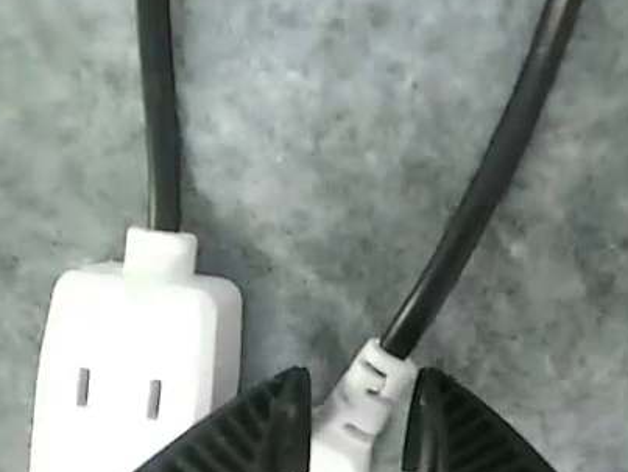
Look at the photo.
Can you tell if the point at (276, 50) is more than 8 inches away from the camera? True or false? False.
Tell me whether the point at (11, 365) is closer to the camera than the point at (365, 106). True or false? False.
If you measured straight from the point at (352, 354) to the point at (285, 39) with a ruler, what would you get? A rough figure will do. 2 inches.
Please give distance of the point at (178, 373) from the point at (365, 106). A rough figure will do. 2 inches.
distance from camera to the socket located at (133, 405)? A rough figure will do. 5 inches.
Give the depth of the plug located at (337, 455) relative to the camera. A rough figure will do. 5 inches.
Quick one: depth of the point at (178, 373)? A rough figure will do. 5 inches.
